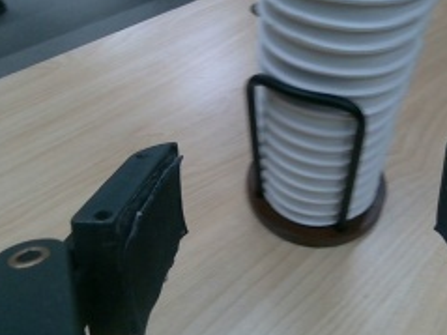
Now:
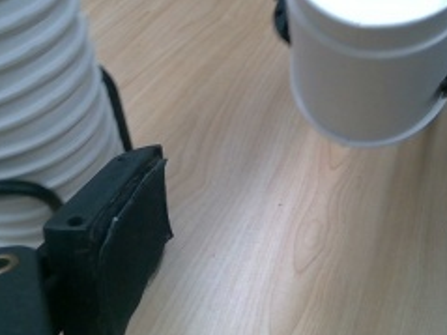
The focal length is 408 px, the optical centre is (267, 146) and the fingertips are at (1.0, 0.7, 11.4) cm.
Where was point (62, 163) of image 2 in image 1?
[378, 97]
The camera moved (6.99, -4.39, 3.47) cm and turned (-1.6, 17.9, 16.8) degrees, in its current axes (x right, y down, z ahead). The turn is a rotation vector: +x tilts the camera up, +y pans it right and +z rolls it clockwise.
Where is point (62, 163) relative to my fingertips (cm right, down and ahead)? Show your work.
Same point in image 1: (378, 97)
Lens distortion: small
Without the rotation = (378, 97) rotated by (1.6, -17.9, -16.8) degrees = (230, 76)
Shift in x = 230 − 62 = 168 px
Pixels from centre = 230 − 267 = -37 px
Depth = (focal length × move right − pixels from centre × move ahead) / shift = (408 × 6.99 − (-37) × 3.47) / 168 = (2851.92 − (-128.39)) / 168 = 2980.31 / 168 = 17.7 cm
Right of the camera = (x − centre x) × depth / focal length = (62 − 267) × 17.7 / 408 = -8.9 cm
Down from the camera = (y − centre y) × depth / focal length = (163 − 146) × 17.7 / 408 = 0.7 cm
Offset = (right, down, depth) − fingertips = (-8.9, 0.7, 17.7) − (1.0, 0.7, 11.4) = (-9.9, 0.0, 6.3) cm
Between the fingers? no
